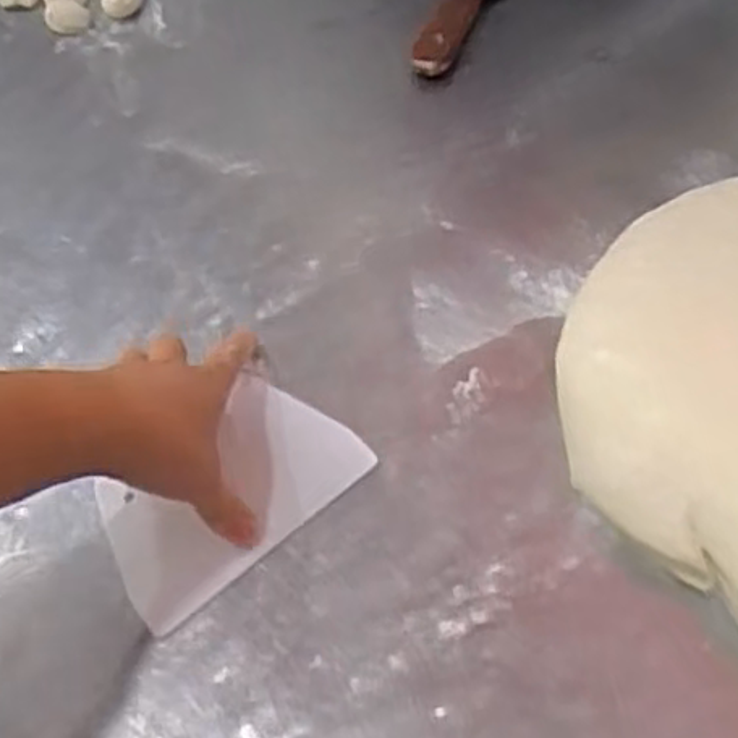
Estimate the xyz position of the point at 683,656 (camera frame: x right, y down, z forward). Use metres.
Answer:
(0.152, 0.138, 0.539)

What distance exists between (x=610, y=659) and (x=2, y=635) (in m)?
0.31

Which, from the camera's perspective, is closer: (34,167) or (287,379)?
(287,379)

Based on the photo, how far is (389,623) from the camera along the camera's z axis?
21.79 inches

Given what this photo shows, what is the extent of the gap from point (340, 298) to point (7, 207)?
0.25 metres

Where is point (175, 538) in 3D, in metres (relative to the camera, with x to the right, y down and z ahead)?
(-0.105, 0.091, 0.574)

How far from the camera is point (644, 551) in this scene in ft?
1.83

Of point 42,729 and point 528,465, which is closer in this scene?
point 42,729

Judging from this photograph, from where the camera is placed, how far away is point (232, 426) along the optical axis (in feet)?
1.99

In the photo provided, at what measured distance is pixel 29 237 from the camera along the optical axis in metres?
0.69

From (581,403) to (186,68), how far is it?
41.8cm

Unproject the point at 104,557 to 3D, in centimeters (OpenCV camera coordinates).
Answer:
(-14.3, 10.1, 57.1)

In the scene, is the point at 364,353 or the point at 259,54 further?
the point at 259,54

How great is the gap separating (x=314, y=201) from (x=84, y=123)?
0.618ft

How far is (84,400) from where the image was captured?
1.545ft

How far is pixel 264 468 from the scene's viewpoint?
1.950 ft

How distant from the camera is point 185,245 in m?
0.69

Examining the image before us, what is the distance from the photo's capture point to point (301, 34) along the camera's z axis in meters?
0.83

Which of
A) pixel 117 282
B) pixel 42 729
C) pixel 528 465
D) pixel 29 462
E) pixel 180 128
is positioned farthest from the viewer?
pixel 180 128

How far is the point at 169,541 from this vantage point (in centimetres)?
57.4

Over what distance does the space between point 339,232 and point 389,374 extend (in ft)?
0.39

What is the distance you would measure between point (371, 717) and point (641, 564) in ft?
0.52

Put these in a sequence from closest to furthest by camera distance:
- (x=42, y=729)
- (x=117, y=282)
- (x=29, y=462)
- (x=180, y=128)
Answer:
(x=29, y=462) < (x=42, y=729) < (x=117, y=282) < (x=180, y=128)
